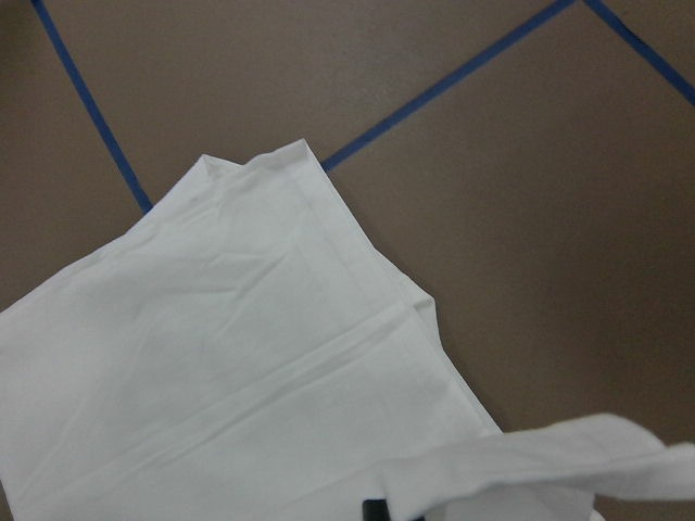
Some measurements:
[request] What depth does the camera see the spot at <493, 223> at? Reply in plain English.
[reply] The distance from the camera to the spot at <493, 223> comes out to 36.7 cm.
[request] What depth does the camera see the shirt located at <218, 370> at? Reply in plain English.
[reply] The distance from the camera to the shirt located at <218, 370> comes out to 37.2 cm.
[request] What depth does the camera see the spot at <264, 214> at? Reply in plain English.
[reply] The distance from the camera to the spot at <264, 214> comes out to 40.0 cm.
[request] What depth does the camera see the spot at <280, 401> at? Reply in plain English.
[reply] The distance from the camera to the spot at <280, 401> comes out to 35.7 cm.
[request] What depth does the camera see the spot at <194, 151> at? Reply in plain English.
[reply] The distance from the camera to the spot at <194, 151> comes out to 43.1 cm.
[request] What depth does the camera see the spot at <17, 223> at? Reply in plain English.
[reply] The distance from the camera to the spot at <17, 223> comes out to 44.5 cm.
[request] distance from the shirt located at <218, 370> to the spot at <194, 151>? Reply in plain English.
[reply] The segment joining the shirt located at <218, 370> and the spot at <194, 151> has a length of 18.9 cm.
